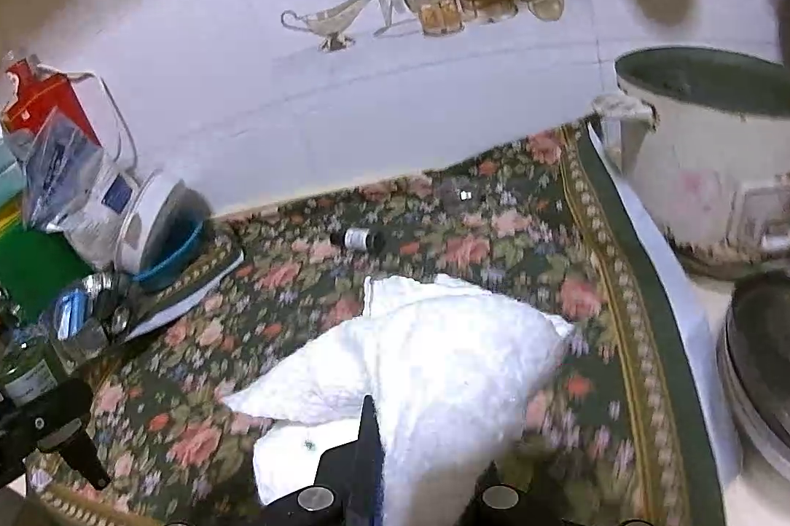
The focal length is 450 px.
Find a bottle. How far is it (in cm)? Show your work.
Location: (356, 237)
Opposite edges: (329, 235), (385, 243)
Size in the image = √((385 − 329)² + (243 − 235)²) = 57 px
Physical size ≈ 7.6 cm
Depth = focal length × physical size / size in the image = 450 × 7.6 / 57 = 60.0 cm
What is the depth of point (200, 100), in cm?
57.8
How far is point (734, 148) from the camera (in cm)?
26.7
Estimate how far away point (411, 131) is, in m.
0.575
